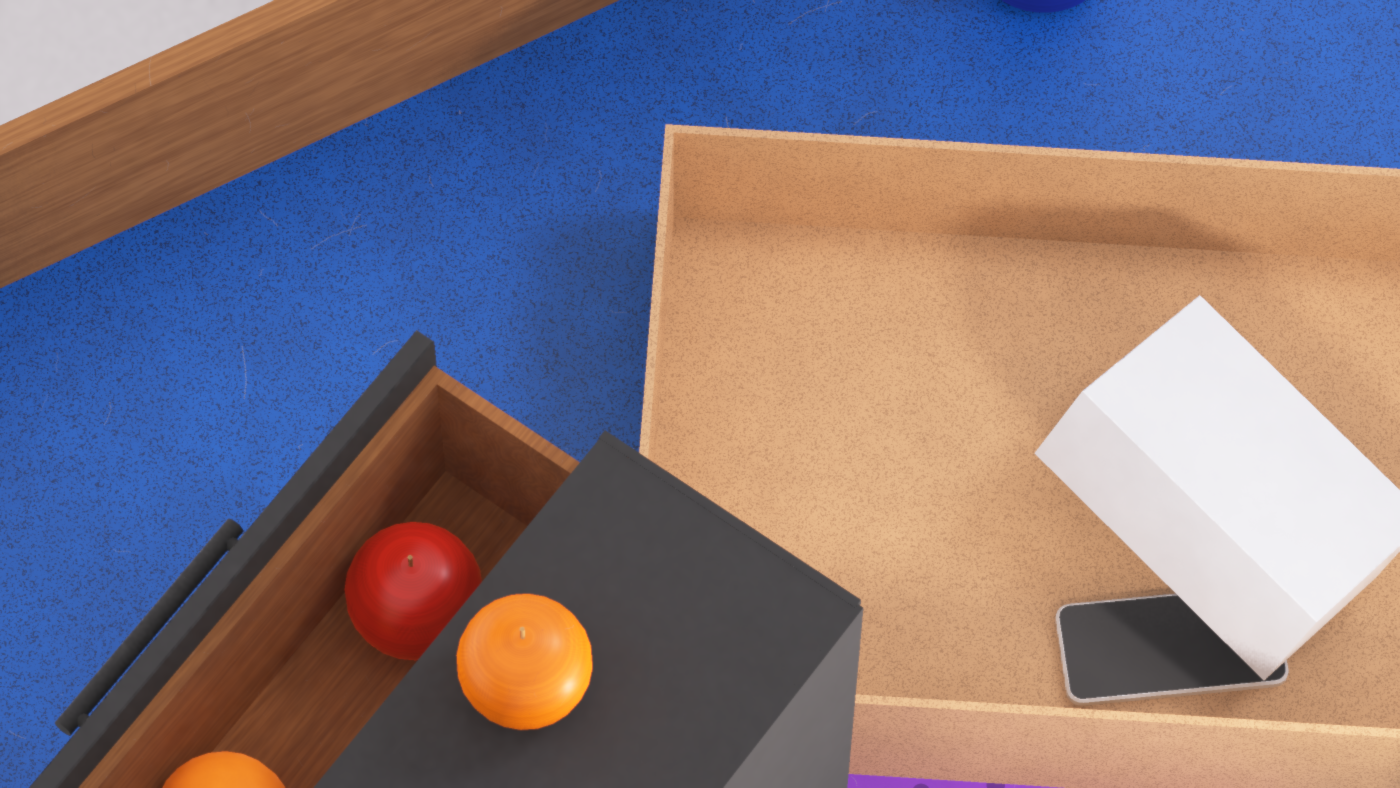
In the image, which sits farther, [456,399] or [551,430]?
[551,430]

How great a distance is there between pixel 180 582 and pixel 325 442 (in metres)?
0.114

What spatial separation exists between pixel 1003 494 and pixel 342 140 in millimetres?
517

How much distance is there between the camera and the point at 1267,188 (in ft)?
10.364

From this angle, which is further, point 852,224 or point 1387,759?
point 852,224

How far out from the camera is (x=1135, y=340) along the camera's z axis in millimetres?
3210

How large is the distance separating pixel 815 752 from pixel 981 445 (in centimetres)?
62.6

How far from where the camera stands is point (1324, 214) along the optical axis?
318.6cm

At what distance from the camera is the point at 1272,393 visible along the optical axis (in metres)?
3.088

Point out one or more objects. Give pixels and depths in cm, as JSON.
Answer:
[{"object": "phone", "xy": [1147, 652], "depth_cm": 310.2}]

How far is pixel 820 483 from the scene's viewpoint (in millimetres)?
3163

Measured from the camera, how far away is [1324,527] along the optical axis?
9.976 ft

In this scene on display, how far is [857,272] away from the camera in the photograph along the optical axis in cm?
323.2

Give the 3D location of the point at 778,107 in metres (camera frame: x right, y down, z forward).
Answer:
(0.054, -0.196, 3.291)

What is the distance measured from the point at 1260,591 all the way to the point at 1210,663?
100mm

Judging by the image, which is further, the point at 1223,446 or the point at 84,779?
the point at 1223,446

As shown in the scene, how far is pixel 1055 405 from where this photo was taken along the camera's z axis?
10.462ft

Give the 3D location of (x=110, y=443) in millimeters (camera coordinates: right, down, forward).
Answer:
(-389, 33, 3176)
